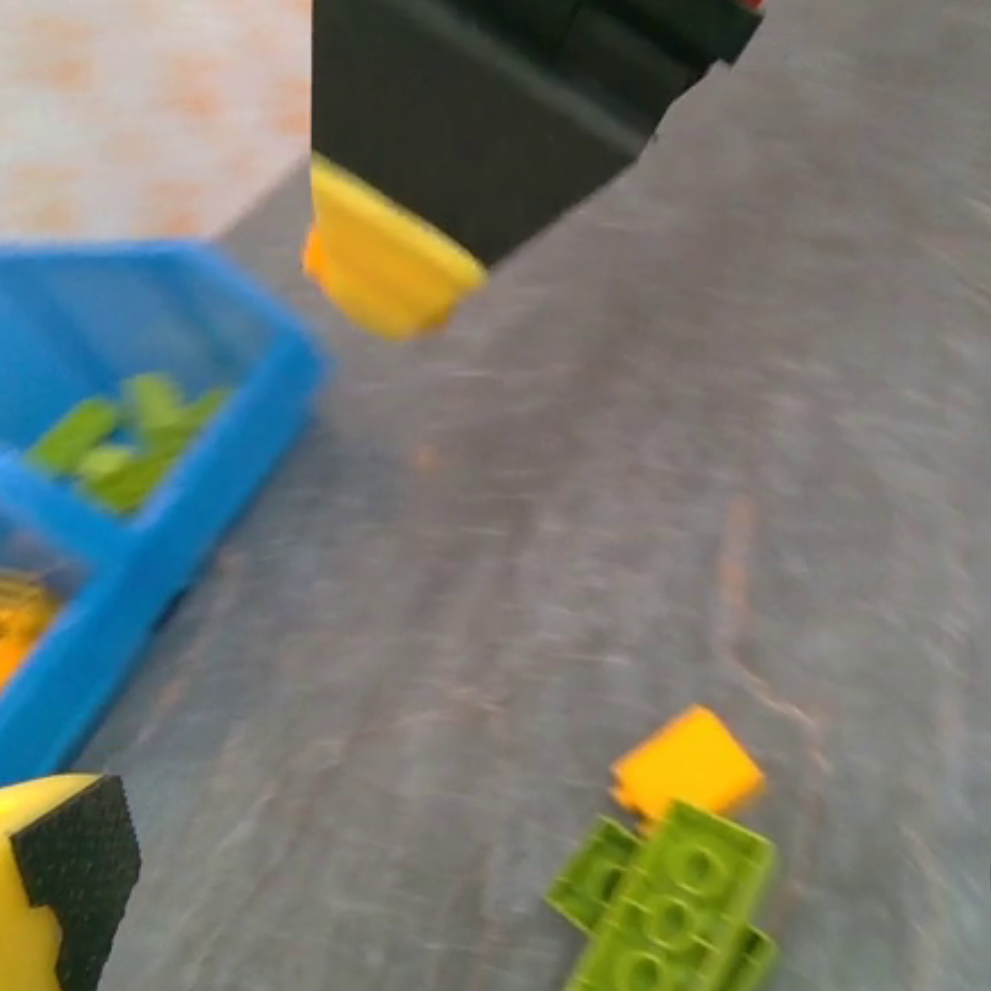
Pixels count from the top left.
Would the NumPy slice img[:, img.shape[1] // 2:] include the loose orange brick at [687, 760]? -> Yes.
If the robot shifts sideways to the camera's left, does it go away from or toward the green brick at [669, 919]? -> Away from.
